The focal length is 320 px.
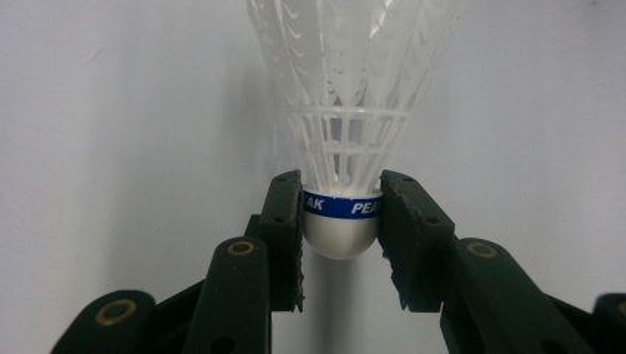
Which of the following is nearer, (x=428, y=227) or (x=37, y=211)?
(x=428, y=227)

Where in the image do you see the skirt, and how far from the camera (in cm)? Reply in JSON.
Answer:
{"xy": [347, 81], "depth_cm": 7.0}

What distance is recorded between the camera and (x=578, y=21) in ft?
0.461

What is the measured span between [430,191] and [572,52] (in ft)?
0.289

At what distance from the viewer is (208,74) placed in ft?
0.484

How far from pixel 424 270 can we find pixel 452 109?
0.092 m

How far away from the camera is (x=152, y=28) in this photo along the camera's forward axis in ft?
0.500

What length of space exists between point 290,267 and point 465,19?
13.7cm

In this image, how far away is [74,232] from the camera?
142mm

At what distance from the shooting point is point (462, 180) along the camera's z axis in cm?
13.5

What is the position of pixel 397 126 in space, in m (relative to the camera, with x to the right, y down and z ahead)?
(0.020, -0.012, 0.077)

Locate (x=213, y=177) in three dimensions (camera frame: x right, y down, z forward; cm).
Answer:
(-4.4, 0.0, 14.1)

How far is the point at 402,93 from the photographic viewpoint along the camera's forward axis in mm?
73

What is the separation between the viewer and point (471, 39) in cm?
14.2

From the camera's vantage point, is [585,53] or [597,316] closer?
[597,316]

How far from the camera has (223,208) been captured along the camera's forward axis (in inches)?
5.48

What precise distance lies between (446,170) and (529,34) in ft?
0.238
